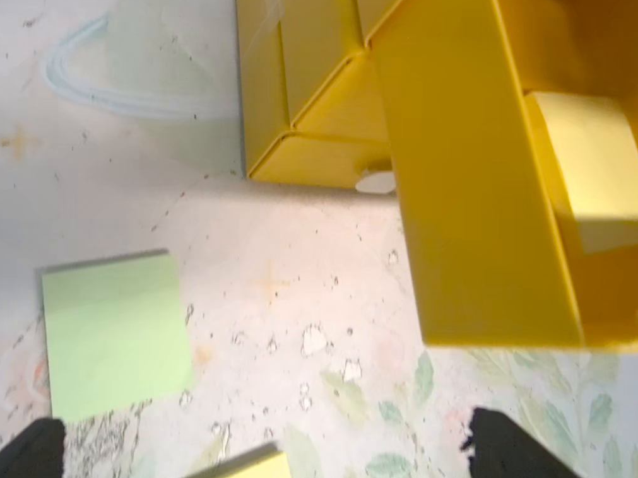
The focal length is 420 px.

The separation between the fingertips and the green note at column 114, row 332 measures 184 mm.
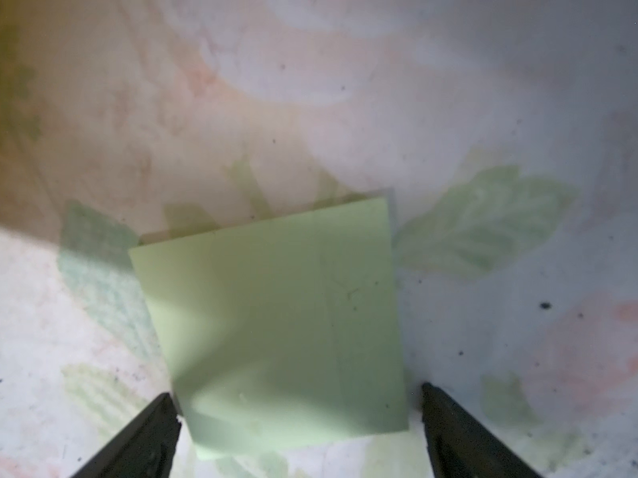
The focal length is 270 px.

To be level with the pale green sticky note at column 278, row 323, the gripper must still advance 6 mm.
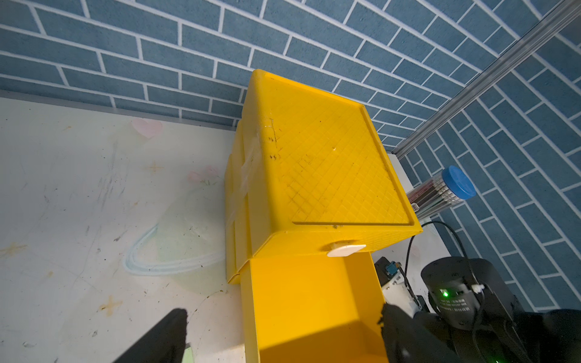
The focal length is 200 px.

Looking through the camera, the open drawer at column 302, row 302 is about 298 mm away.
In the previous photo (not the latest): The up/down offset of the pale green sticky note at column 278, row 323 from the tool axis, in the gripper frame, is 27 mm up.
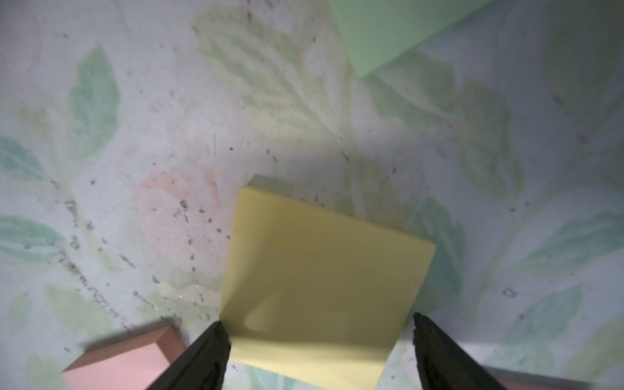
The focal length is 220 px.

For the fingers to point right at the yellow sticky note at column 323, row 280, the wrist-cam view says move up.
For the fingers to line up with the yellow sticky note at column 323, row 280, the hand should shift 3 mm right.
